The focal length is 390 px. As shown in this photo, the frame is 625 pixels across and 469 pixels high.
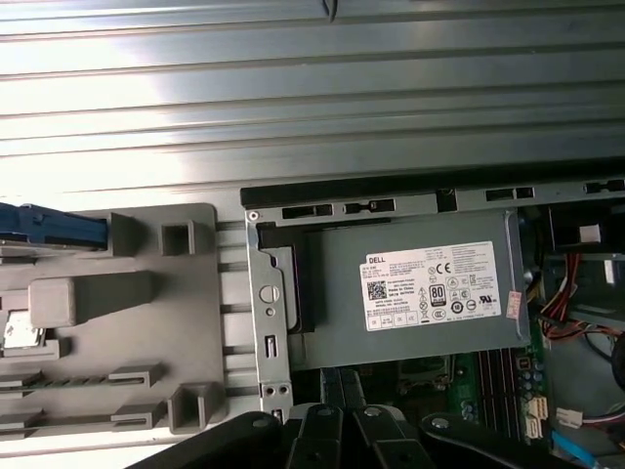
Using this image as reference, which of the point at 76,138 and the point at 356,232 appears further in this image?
the point at 76,138

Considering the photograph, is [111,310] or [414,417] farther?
[414,417]

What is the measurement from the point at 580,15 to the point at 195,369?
522 millimetres

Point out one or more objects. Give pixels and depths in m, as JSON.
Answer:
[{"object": "disk", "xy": [48, 228], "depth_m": 0.251}]

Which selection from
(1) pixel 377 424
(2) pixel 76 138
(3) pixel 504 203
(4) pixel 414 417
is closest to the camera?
(1) pixel 377 424

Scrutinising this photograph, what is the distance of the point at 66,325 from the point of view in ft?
0.739

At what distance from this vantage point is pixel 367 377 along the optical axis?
0.348 m

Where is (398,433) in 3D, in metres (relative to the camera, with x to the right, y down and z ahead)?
(0.022, 0.050, 0.099)

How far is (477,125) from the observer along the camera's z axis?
383 mm

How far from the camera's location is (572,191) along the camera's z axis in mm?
212

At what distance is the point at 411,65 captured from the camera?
384 millimetres

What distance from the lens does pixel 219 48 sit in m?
0.379

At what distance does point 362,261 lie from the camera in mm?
217

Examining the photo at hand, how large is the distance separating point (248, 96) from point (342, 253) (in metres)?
0.234

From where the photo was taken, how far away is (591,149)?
1.262 feet

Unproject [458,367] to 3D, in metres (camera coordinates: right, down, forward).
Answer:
(0.135, 0.119, 0.356)

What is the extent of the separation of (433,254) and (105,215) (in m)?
0.269

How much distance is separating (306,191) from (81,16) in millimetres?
342
